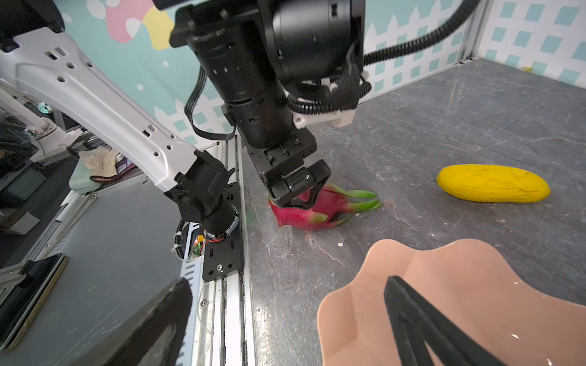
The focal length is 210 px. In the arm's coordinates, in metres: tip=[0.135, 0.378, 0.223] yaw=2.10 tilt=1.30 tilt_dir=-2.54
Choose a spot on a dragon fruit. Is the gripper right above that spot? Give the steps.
Dragon fruit: at (332, 202)
Spot straight below the gripper: (328, 354)
Offset right in the image ≈ 0.034 m
Offset up in the image ≈ 0.176 m
Image right, in the arm's axes = (cos(yaw), sin(yaw)) = (cos(2.10), sin(2.10)) = (-0.505, 0.863)
Image up, in the arm's axes = (-sin(yaw), cos(yaw)) = (-0.863, -0.505)
Move = offset right × image right + offset up × image up = 0.034 × (-0.505, 0.863) + 0.176 × (-0.863, -0.505) = (-0.169, -0.060) m
Target = tip + move = (0.135, 0.378) + (-0.169, -0.060) = (-0.034, 0.318) m
Distance to move = √((-0.169)² + (-0.060)²) = 0.179 m
Lined up (within 0.02 m)? 0.179 ≥ 0.02, so no
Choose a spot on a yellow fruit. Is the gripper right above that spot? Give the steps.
Yellow fruit: at (473, 182)
Spot straight below the gripper: (328, 354)
Offset right in the image ≈ 0.234 m
Offset up in the image ≈ 0.171 m
Image right, in the arm's axes = (cos(yaw), sin(yaw)) = (cos(2.10), sin(2.10)) = (-0.505, 0.863)
Image up, in the arm's axes = (-sin(yaw), cos(yaw)) = (-0.863, -0.505)
Move = offset right × image right + offset up × image up = 0.234 × (-0.505, 0.863) + 0.171 × (-0.863, -0.505) = (-0.266, 0.116) m
Target = tip + move = (0.135, 0.378) + (-0.266, 0.116) = (-0.131, 0.494) m
Distance to move = √((-0.266)² + 0.116²) = 0.290 m
Lined up (within 0.02 m)? 0.290 ≥ 0.02, so no
